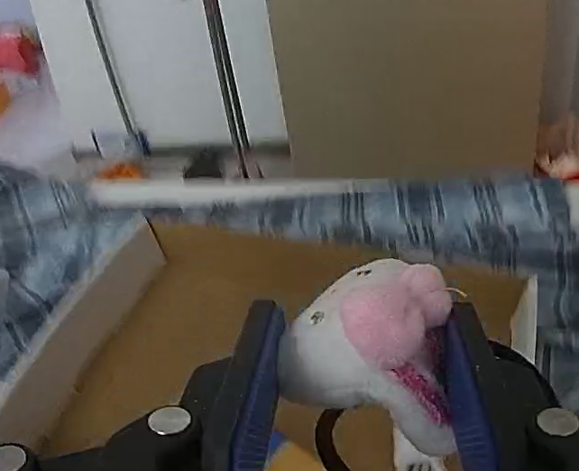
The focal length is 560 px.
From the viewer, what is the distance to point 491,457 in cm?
7.4

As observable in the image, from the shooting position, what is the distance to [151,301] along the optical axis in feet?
1.122

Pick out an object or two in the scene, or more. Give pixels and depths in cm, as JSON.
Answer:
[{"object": "plush toy", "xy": [376, 346], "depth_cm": 10.1}]

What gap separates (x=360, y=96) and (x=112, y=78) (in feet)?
3.252

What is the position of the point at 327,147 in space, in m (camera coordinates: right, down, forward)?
(0.078, -0.181, 1.130)

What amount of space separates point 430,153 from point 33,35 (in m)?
2.641

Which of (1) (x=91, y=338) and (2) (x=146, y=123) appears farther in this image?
(2) (x=146, y=123)

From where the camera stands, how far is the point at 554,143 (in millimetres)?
1269

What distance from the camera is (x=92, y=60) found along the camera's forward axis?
1655 millimetres

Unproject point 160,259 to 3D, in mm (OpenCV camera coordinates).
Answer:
(-85, 17, 359)

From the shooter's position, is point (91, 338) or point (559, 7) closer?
point (91, 338)

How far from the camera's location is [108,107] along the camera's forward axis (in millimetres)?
1764

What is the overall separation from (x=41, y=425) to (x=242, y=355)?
0.745 feet

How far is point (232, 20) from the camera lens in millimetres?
1492

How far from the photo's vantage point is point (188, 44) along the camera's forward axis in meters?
1.567

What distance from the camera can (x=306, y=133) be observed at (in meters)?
1.121

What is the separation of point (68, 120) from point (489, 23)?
1.487 metres
